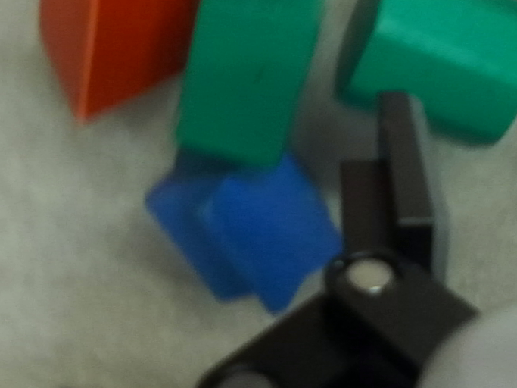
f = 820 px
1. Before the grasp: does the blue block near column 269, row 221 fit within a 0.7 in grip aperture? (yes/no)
no
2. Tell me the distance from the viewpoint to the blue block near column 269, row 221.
8.5 in
